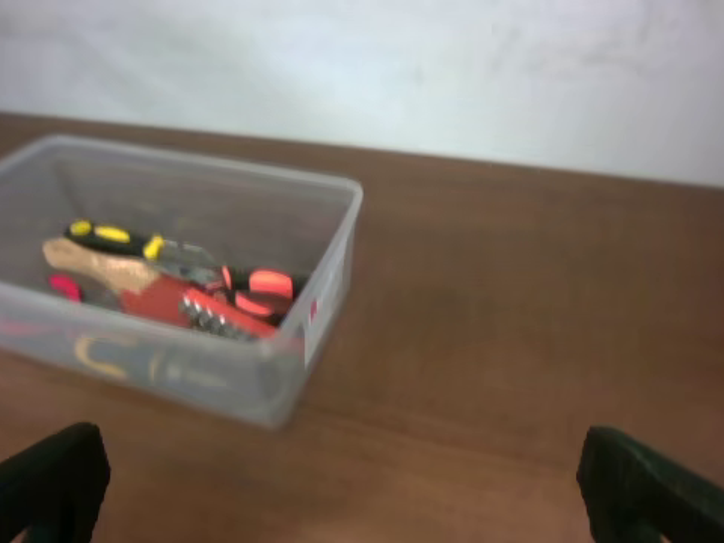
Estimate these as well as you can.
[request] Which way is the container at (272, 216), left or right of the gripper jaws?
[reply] Left
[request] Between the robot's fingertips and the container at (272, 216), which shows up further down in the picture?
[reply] The robot's fingertips
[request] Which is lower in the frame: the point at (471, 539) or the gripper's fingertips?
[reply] The point at (471, 539)
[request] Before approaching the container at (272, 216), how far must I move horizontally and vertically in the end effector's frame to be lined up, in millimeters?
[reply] 65 mm to the left, 66 mm down
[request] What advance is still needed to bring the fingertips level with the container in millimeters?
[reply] About 342 mm
